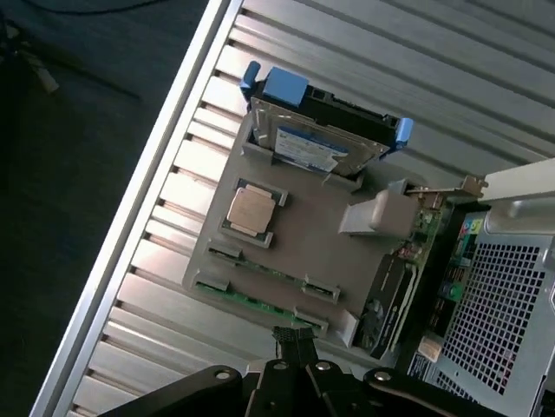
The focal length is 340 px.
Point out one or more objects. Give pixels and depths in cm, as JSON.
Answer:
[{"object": "silver hard drive", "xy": [313, 143], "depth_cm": 27.5}, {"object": "square processor", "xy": [251, 210], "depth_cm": 35.9}, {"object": "upright expansion card", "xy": [390, 296], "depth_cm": 30.5}]

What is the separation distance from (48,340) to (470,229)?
1.371 metres

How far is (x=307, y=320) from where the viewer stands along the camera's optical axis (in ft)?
1.143

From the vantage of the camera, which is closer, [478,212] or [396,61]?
[478,212]

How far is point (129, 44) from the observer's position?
1.281 metres

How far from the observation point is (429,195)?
0.312m

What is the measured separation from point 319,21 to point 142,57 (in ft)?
3.608

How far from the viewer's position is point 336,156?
28.8cm

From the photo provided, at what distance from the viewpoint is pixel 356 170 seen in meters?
0.309

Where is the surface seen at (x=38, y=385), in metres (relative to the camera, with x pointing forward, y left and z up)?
(1.171, 0.826, -0.598)

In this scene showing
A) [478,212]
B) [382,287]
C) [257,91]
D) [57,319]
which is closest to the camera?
[257,91]

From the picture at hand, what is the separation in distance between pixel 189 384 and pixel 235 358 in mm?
300

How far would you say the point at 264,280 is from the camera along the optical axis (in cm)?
36.9

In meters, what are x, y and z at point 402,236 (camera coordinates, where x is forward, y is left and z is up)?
(0.240, -0.089, -0.017)

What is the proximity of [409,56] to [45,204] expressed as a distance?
1304 millimetres

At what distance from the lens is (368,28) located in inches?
15.73

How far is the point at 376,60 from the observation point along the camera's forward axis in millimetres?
397

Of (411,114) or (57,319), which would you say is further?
(57,319)
